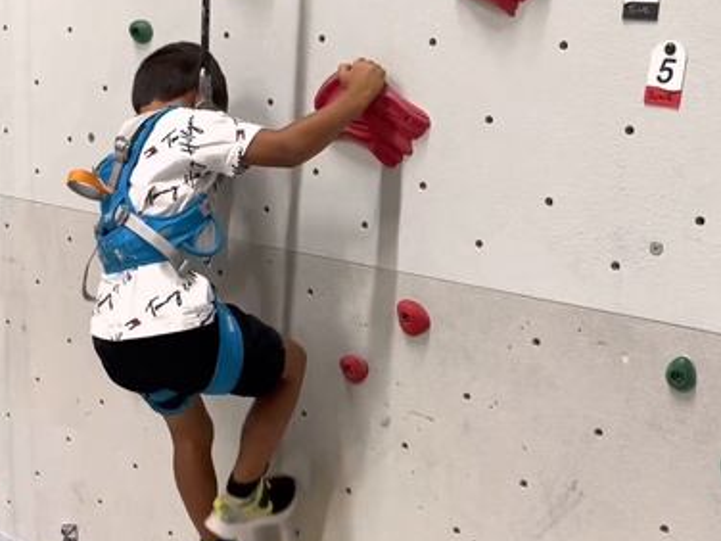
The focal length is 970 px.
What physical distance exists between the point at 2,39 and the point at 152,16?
424 millimetres

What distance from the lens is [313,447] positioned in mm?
1488

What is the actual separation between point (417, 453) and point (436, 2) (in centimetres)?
62

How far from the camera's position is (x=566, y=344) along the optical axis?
4.00ft

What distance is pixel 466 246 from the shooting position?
128cm

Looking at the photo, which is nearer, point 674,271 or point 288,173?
point 674,271

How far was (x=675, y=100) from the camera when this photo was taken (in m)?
1.09

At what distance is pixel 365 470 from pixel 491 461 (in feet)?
0.72

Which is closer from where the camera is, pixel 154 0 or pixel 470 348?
pixel 470 348

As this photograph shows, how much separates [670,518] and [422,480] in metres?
0.35

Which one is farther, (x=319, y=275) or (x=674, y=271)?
(x=319, y=275)

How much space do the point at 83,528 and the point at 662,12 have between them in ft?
4.64

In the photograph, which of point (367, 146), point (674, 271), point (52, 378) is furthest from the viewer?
point (52, 378)

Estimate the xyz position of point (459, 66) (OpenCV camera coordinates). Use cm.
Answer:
(13, -26, 124)

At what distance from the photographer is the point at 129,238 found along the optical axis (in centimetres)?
133

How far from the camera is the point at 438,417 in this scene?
1342 millimetres

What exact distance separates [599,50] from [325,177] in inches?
17.4

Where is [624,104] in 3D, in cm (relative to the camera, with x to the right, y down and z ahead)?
(31, -19, 113)

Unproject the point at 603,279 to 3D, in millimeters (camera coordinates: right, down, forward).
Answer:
(293, 10, 1176)

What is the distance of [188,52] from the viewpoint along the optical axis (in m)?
1.40

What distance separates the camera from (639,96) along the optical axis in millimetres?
1115

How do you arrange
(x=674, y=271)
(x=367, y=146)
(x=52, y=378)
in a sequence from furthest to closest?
(x=52, y=378), (x=367, y=146), (x=674, y=271)

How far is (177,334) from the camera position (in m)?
1.31
